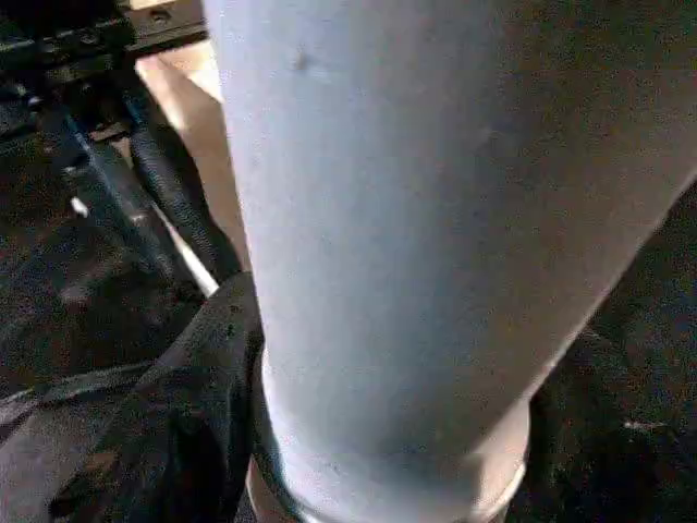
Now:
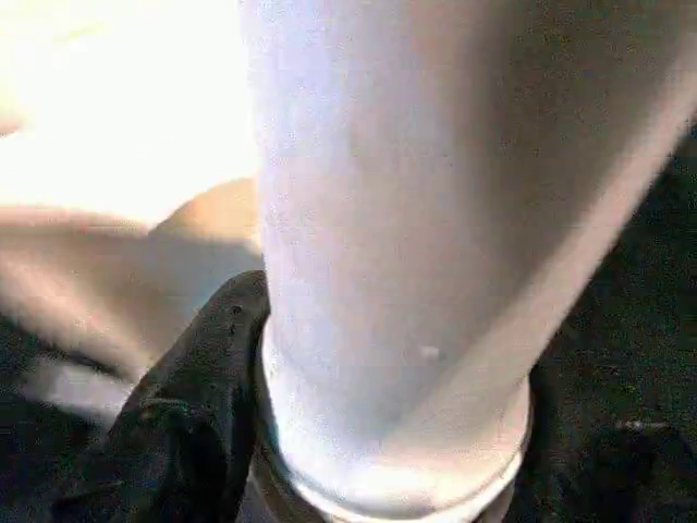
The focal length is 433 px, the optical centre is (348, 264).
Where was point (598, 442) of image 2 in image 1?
on the gripper
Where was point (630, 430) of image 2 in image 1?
on the gripper
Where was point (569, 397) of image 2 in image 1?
on the gripper
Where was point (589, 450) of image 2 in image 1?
on the gripper
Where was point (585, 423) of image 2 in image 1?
on the gripper
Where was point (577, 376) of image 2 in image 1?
on the gripper
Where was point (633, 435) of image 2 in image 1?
on the gripper
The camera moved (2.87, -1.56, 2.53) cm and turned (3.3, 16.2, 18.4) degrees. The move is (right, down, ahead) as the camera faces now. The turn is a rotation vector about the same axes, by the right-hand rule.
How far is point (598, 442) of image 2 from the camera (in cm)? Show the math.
In image 1: it moves with the camera, so can't triangulate
Depth by eye ≈ 6.4 cm
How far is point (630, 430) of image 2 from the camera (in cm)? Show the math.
In image 1: it moves with the camera, so can't triangulate
Depth by eye ≈ 6.4 cm
